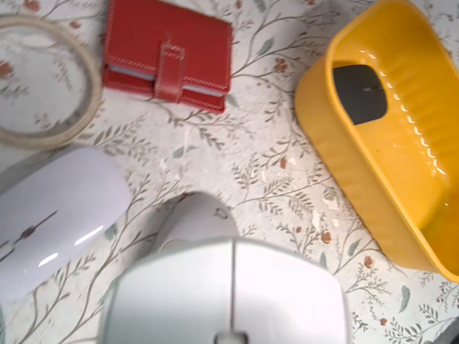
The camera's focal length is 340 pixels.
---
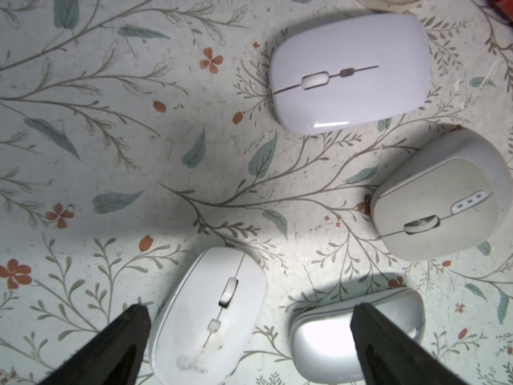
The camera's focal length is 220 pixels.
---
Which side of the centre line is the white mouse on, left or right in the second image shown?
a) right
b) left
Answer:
a) right
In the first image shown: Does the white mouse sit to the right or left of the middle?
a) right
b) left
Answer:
b) left
